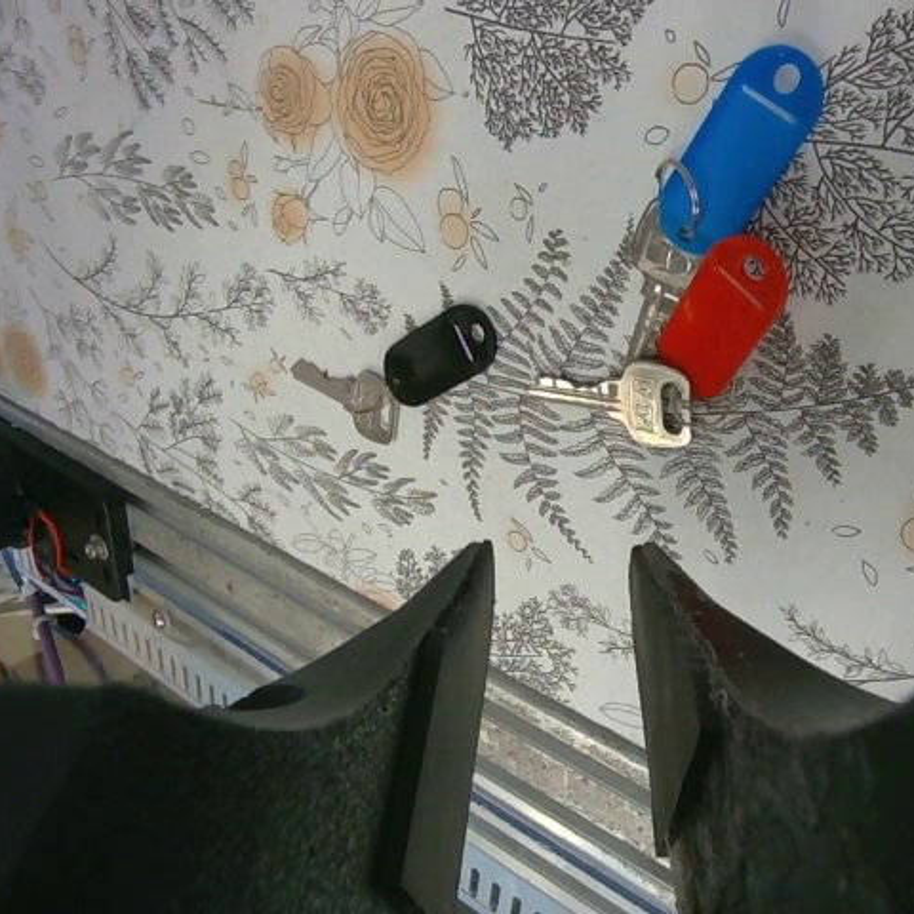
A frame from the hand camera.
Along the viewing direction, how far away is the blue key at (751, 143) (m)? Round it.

0.16 m

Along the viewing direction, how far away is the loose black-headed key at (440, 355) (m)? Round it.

0.24 m

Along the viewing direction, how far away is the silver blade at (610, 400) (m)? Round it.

0.21 m

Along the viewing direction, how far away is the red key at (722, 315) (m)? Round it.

0.18 m

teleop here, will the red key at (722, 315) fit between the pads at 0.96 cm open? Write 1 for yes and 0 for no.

0

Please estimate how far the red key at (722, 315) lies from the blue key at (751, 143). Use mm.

38 mm

